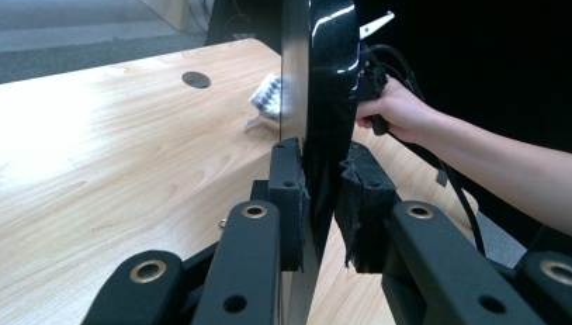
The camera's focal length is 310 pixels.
The vector from the surface at 183,103 to the surface at 472,144 has a length of seventeen inches.
The depth of the surface at 0,197 is eleven inches.
From the viewpoint of this photo, the surface at 494,13 is thirty inches away.
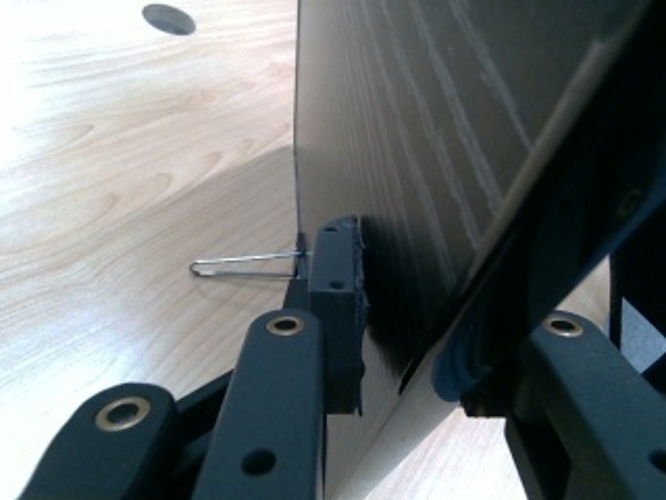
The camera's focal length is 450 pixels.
The vector from the surface at 519,401 to the surface at 373,203 has a length of two inches.
The depth of the surface at 361,282 is four inches.
From the viewpoint of this photo, the surface at 88,92 is fourteen inches away.
